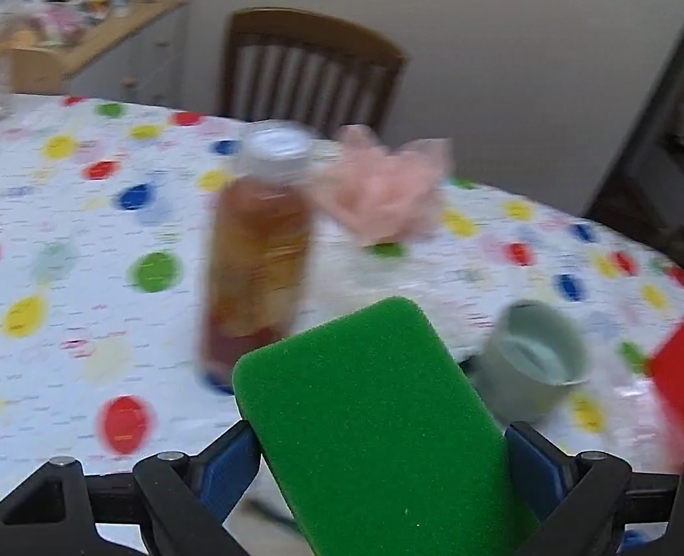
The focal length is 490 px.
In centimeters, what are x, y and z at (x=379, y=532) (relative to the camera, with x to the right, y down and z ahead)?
(0.9, 6.8, 12.0)

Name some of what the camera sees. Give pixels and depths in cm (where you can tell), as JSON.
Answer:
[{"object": "pale green mug", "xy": [532, 360]}, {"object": "green sponge", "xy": [381, 431], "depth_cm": 13.7}, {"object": "balloon-print table", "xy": [23, 280], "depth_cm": 37.3}]

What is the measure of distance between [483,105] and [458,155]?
167 millimetres

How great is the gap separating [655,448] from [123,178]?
2.031 ft

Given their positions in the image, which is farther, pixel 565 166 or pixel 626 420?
pixel 565 166

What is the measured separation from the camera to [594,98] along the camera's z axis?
1190 millimetres

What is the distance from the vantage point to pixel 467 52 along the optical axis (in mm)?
1145

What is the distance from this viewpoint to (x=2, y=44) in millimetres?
513

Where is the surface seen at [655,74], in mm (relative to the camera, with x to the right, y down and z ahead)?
(861, -594, 1108)

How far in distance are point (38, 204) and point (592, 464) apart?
52.8cm

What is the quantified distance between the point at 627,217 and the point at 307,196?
110.46 inches

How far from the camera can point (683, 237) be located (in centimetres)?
230.6

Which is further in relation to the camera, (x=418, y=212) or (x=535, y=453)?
(x=418, y=212)

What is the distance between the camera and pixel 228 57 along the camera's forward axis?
1136 millimetres

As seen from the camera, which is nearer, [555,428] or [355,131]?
[555,428]

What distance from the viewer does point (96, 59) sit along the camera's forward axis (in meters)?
0.703

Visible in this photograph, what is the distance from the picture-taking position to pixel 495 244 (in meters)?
0.566

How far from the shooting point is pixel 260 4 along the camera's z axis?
3.550 ft
